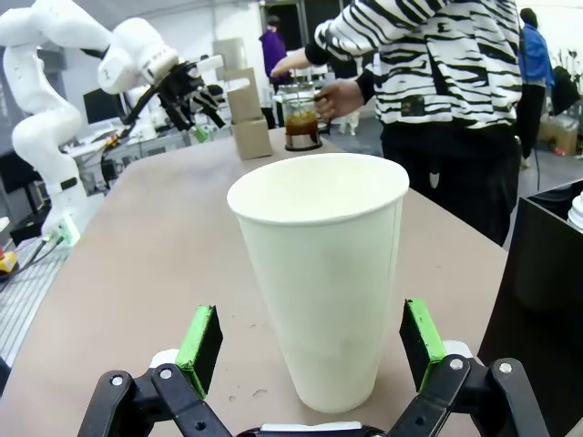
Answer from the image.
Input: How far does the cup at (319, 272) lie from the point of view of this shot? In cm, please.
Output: 14 cm
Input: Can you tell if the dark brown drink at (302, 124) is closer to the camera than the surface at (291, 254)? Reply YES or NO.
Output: NO
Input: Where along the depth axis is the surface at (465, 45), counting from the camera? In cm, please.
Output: 45 cm
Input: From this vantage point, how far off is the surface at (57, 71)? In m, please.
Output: 4.81 m
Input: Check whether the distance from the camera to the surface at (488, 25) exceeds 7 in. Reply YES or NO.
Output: YES
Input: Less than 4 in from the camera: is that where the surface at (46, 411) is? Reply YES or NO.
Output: NO
